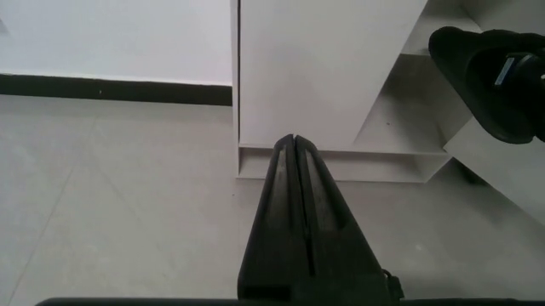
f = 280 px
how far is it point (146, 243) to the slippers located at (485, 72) 67.2 cm
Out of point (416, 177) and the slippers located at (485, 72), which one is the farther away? point (416, 177)
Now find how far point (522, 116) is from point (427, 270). 44.8 cm
